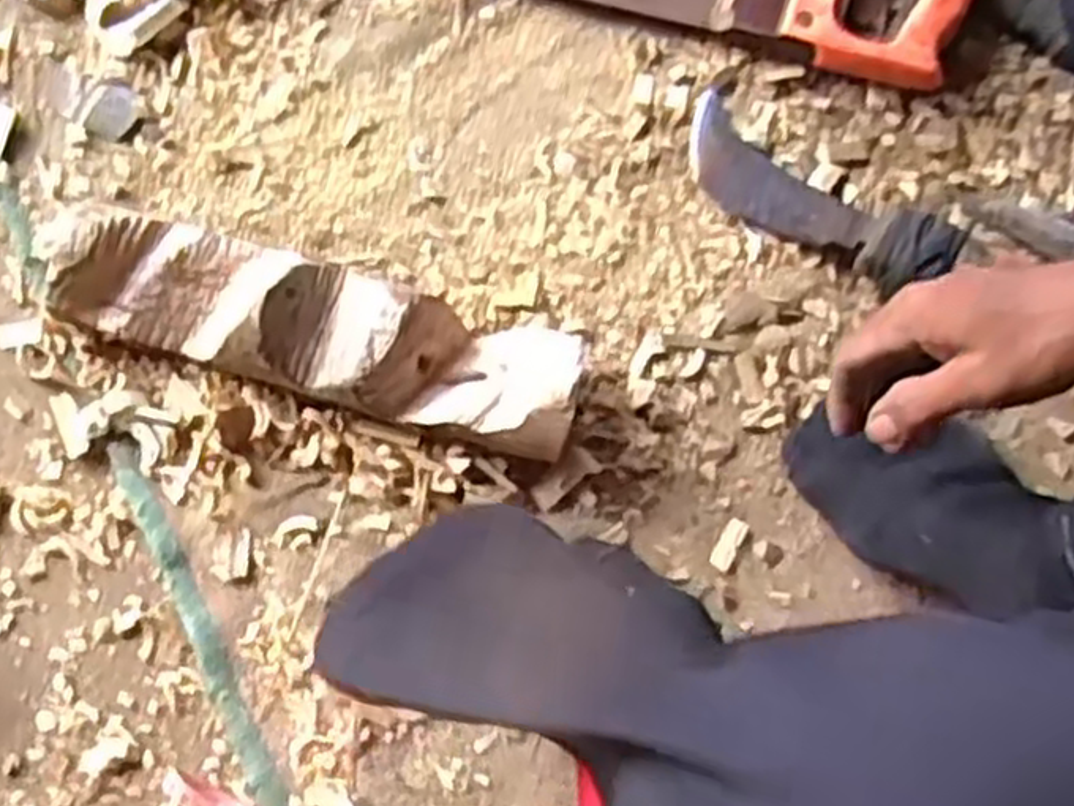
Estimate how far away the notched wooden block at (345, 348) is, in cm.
66.1
